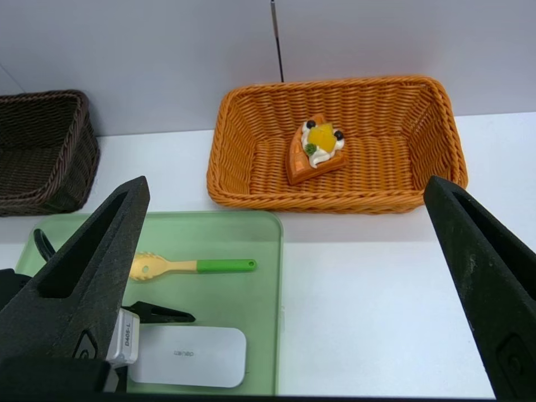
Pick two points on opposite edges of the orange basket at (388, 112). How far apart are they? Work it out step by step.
Physical size ≈ 29.5 cm
Edges: (211, 153), (459, 141)
Apparent size = √((459 − 211)² + (153 − 141)²) = 248 px
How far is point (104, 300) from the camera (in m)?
0.08
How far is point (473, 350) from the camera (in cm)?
37.8
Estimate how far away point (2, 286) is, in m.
0.28
